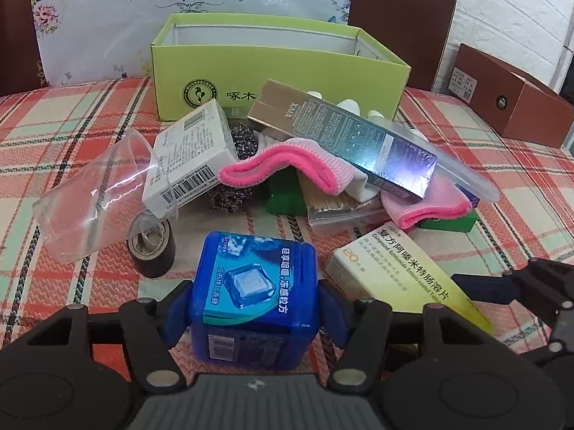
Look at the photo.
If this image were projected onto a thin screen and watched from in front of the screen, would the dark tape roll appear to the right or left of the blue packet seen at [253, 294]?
left

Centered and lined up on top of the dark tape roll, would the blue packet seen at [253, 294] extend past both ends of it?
yes

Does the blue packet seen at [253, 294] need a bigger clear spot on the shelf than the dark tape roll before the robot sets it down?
yes

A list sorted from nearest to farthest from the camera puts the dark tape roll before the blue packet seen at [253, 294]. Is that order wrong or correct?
wrong

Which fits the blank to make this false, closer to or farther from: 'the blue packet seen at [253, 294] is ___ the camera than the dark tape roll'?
farther from

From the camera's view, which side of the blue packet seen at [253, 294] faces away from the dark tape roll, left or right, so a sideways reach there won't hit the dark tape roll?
right

